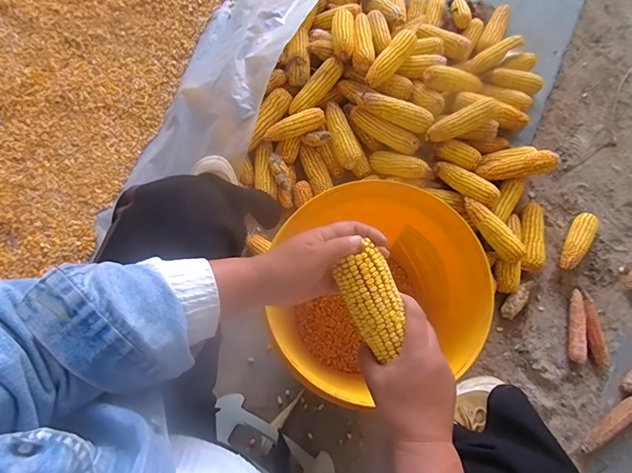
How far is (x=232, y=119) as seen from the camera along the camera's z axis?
0.882 metres

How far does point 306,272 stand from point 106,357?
6.98 inches

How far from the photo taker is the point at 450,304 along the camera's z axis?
0.626 metres

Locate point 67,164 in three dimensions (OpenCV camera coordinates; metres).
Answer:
(-0.599, -0.174, 0.934)

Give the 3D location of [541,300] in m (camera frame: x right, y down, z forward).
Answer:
(0.486, 0.138, 0.833)

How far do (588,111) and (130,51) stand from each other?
3.896 ft

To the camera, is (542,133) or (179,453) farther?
(542,133)

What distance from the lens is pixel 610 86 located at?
38.86 inches

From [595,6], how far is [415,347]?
1.193 m

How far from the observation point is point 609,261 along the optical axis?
0.862 m

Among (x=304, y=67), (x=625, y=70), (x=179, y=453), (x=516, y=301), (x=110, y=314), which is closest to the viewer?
(x=110, y=314)

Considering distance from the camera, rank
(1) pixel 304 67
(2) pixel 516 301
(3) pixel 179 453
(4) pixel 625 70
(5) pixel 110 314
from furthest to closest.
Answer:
(4) pixel 625 70
(1) pixel 304 67
(2) pixel 516 301
(3) pixel 179 453
(5) pixel 110 314

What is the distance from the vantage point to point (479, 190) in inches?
32.04

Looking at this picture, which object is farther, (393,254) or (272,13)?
(272,13)

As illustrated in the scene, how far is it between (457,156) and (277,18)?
1.816 feet

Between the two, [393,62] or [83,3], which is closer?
[393,62]

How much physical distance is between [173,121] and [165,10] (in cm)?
34.4

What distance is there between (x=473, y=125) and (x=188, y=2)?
2.648 feet

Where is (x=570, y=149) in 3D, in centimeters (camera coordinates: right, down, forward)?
(61.8, -21.2, 93.9)

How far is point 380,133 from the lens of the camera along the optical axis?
87.1 cm

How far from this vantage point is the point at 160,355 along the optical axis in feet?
1.044

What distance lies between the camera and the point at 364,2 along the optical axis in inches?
39.07

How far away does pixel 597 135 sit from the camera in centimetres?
95.0
